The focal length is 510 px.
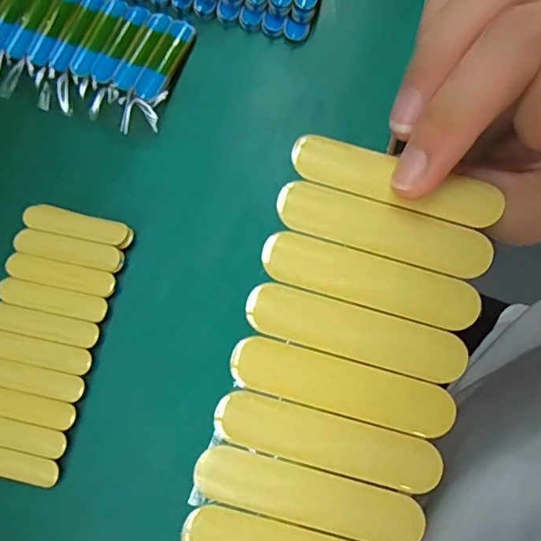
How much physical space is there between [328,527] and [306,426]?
2.7 centimetres

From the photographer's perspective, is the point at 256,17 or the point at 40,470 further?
the point at 256,17

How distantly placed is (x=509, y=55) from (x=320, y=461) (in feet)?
0.372

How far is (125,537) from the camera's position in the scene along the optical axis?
0.884 ft

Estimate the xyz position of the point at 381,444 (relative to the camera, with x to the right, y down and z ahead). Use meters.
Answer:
(0.031, 0.048, 0.136)

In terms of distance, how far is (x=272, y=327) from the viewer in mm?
142

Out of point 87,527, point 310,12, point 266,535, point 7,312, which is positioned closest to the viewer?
point 266,535

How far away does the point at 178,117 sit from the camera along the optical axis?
0.333m

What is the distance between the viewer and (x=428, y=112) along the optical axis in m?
0.138

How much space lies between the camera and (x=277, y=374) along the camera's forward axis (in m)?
0.140

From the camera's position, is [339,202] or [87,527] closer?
[339,202]

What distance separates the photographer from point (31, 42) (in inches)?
13.29

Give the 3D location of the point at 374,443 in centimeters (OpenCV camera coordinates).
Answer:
(2.9, 4.8, 13.6)

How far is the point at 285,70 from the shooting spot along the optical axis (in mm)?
346

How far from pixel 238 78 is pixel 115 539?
288 millimetres

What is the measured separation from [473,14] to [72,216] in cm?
24.9

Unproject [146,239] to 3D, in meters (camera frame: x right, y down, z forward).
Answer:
(-0.074, -0.018, 0.311)

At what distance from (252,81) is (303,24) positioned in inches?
1.93

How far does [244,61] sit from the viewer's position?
34.7cm

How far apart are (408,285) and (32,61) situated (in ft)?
0.992

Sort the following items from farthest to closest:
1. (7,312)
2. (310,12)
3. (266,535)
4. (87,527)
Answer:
(310,12) → (7,312) → (87,527) → (266,535)

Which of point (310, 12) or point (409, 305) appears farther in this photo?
point (310, 12)

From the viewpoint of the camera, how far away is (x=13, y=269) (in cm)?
30.6
